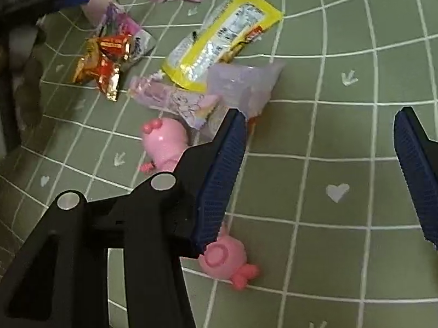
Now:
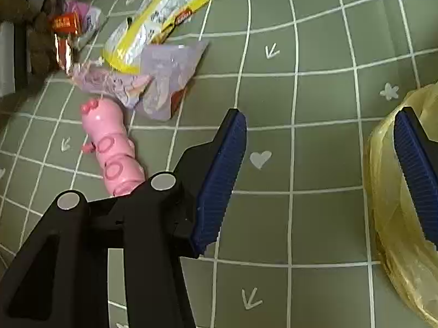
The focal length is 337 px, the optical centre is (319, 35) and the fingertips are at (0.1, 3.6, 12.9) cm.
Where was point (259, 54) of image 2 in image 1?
[335, 80]
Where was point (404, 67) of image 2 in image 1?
out of view
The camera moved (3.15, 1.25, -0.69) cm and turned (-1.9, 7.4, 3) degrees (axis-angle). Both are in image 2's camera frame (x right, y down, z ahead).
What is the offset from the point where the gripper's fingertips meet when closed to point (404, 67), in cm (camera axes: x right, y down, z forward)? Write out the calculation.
Match in image 1: out of view, so can't triangulate
Depth ~ 25.0 cm
Right of the camera ~ 6.5 cm
Down from the camera ~ 2.4 cm
From the fingertips = (right, down, depth) - fingertips = (6.5, 2.4, 25.0) - (0.1, 3.6, 12.9) = (6.4, -1.2, 12.1) cm
Would closing now pinch that exact spot? no
